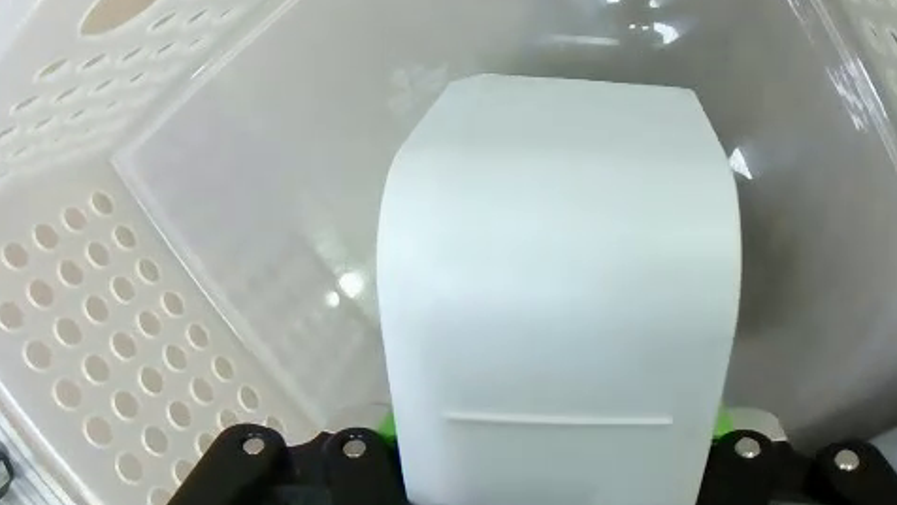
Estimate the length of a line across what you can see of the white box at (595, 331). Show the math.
Real size: about 4.2 cm
Opposite edges: (381, 331), (733, 331)
Size in pixels = 733 - 381 = 352 px
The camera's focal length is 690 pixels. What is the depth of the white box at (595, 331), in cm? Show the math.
Distance = focal length * real size / size in pixels = 690 * 4.2 / 352 = 8.2 cm
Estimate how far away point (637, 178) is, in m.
0.082
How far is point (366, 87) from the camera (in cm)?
16.7
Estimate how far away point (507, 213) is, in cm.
7.9
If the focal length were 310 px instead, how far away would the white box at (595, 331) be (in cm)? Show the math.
Distance = focal length * real size / size in pixels = 310 * 4.2 / 352 = 3.7 cm
